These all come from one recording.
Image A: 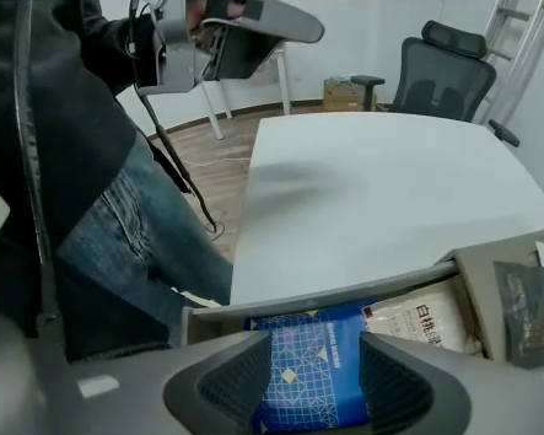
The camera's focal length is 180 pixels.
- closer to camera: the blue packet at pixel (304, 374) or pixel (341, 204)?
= blue packet at pixel (304, 374)
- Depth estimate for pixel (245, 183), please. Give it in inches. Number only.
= 58.4
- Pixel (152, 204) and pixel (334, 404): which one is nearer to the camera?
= pixel (334, 404)
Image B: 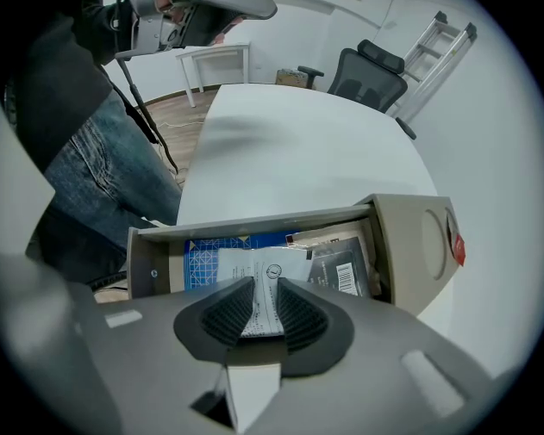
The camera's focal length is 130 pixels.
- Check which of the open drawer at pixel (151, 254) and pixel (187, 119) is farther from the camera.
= pixel (187, 119)
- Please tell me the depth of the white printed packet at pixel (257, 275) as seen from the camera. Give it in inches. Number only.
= 4.4
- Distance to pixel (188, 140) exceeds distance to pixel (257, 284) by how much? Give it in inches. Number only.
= 39.2
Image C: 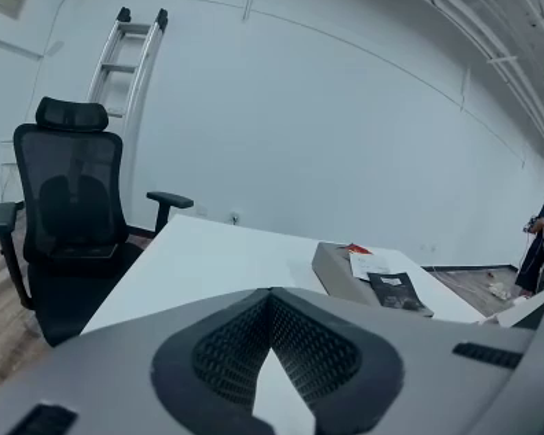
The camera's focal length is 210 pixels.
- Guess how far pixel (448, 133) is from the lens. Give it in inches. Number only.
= 73.0
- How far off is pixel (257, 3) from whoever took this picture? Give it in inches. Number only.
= 47.1
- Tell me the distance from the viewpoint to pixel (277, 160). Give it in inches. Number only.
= 65.9
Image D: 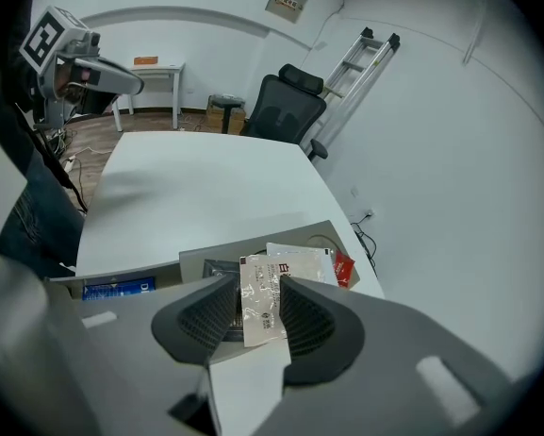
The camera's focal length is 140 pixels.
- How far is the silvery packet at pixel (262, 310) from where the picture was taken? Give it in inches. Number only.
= 5.0
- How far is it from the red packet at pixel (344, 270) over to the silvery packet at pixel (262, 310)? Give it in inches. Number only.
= 5.5
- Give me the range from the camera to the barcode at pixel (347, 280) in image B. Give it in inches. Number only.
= 4.2
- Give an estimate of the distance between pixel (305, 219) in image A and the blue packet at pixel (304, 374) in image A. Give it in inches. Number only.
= 6.1
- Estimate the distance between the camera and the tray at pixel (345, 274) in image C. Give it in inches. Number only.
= 14.4
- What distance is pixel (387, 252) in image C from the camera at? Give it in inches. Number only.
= 28.2
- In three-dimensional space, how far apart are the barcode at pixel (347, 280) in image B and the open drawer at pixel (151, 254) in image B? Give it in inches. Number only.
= 7.2
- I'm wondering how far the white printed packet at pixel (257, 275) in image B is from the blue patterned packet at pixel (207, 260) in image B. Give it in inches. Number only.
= 1.9
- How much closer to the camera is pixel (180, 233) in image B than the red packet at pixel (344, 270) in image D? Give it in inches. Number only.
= 4.3
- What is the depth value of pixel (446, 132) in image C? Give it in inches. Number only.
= 72.7
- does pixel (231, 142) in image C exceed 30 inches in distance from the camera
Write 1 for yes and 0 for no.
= 1
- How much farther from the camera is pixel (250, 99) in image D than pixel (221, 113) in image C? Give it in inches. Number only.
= 11.6
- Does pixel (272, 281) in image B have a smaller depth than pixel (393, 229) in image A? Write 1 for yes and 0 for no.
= 1
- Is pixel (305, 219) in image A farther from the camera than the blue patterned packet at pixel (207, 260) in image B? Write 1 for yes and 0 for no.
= 1
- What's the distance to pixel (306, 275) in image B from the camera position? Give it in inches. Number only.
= 4.3
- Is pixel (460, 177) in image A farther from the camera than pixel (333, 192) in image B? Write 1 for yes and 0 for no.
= 1
